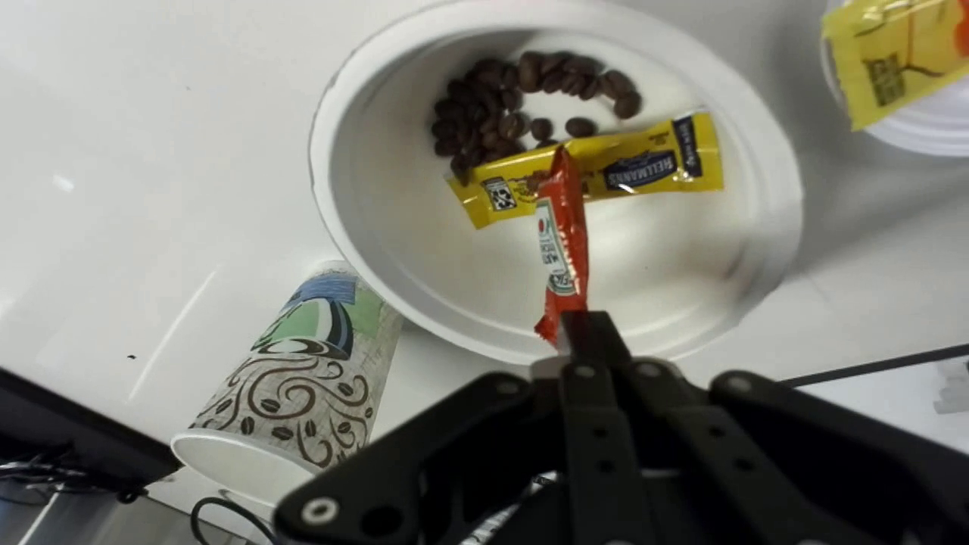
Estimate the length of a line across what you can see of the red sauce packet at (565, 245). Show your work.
True size ≈ 1.5 cm
Endpoints: (539, 245), (587, 245)
Size in the image = 587 - 539 = 48 px
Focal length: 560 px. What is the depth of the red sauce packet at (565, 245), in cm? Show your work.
Depth = focal length * true size / size in the image = 560 * 1.5 / 48 = 17.5 cm
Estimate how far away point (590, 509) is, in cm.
7.7
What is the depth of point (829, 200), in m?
0.207
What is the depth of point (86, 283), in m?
0.405
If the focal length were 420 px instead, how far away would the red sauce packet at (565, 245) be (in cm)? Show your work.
Depth = focal length * true size / size in the image = 420 * 1.5 / 48 = 13.1 cm
